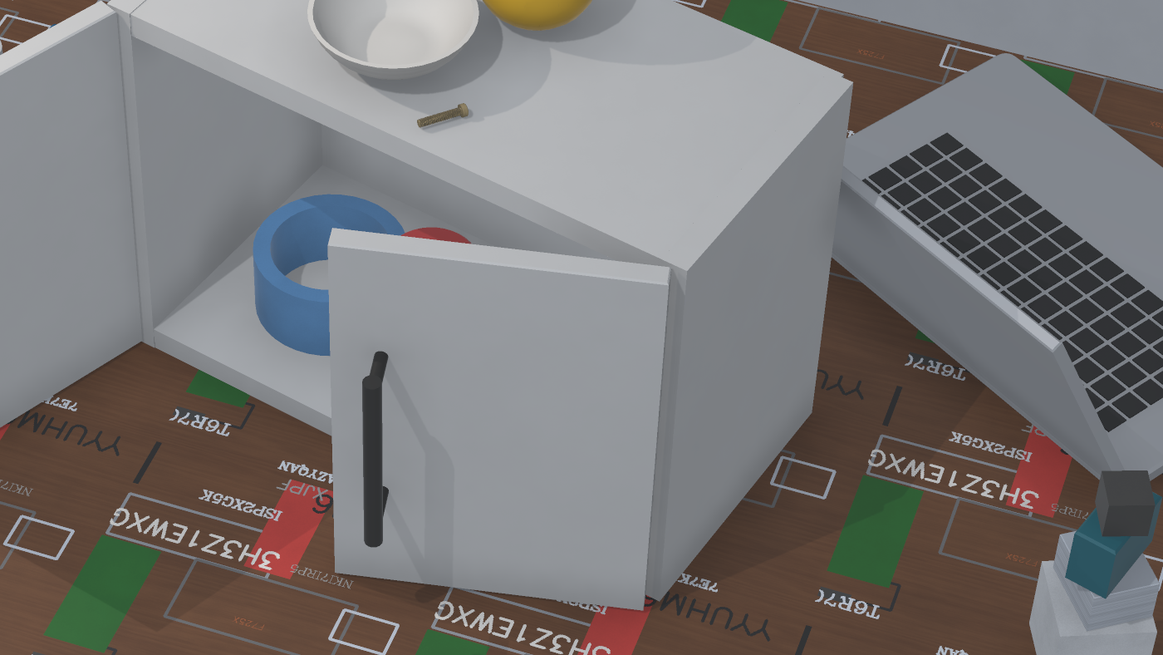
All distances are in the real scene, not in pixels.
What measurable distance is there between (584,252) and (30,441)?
369mm

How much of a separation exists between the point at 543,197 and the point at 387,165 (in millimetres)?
373

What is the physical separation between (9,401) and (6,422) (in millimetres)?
16

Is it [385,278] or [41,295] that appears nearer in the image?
[385,278]

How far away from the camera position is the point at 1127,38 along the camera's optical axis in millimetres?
2539

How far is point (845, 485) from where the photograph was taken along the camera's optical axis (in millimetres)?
2097

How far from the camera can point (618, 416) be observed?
190.0cm

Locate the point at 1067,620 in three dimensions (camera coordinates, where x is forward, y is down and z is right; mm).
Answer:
(1916, 165, 275)

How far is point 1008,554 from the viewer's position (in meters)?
2.06

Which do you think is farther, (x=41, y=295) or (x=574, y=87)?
(x=41, y=295)

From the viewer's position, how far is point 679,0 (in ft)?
7.93

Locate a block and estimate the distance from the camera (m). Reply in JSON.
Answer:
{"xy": [1125, 503], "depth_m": 1.852}

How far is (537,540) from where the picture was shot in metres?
1.98

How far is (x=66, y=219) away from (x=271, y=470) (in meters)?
0.20

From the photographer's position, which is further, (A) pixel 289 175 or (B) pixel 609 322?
(A) pixel 289 175

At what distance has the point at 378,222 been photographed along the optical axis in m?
2.15

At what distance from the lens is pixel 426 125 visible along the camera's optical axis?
1.90 meters

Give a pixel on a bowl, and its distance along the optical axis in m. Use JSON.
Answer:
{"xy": [393, 33], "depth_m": 1.951}

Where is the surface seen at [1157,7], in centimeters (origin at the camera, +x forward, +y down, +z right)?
(251.0, -23.7, 42.6)
